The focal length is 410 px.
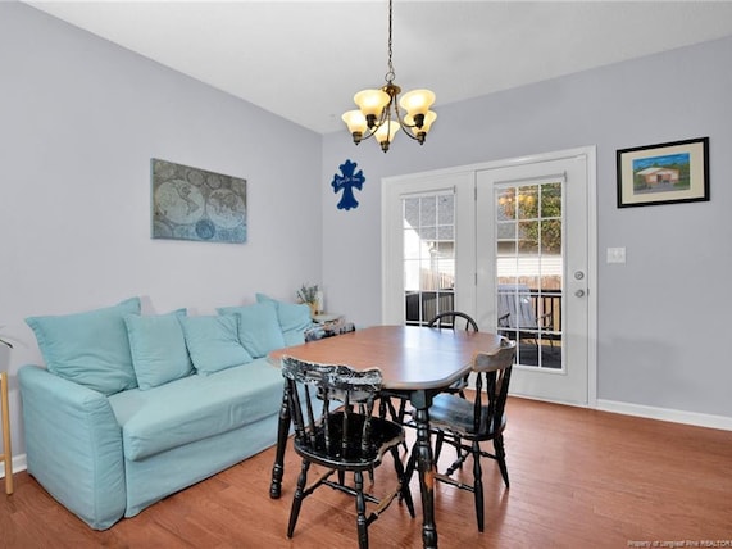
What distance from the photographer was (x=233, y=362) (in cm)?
286

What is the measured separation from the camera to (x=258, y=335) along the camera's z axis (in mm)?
3198

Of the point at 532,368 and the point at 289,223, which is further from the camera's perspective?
the point at 289,223

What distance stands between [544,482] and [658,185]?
7.52 feet

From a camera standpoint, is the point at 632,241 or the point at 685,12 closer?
the point at 685,12

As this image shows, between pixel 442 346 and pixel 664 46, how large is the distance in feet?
8.98

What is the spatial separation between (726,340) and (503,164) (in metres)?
2.04

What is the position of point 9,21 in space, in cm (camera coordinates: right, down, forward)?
(-200, -142, 227)

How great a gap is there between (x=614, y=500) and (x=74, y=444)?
256 cm

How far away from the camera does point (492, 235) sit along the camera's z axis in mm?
3721

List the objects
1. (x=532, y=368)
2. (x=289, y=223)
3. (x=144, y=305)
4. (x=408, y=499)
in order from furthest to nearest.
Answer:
(x=289, y=223) > (x=532, y=368) > (x=144, y=305) > (x=408, y=499)

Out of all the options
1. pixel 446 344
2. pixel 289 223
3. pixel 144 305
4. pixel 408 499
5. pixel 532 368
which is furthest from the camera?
pixel 289 223

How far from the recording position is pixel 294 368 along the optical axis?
1.61 metres

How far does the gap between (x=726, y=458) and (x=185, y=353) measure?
131 inches

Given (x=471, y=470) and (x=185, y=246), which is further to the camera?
(x=185, y=246)

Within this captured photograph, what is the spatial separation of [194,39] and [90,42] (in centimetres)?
64

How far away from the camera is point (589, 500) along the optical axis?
80.7 inches

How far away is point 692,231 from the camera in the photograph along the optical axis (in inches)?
118

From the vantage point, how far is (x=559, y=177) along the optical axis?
3.43 meters

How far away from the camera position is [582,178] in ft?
11.0

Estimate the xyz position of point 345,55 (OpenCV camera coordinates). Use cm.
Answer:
(-15, -157, 296)

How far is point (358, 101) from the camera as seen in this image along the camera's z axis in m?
2.15

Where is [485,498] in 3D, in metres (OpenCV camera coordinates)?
(0.59, 1.11, 2.08)
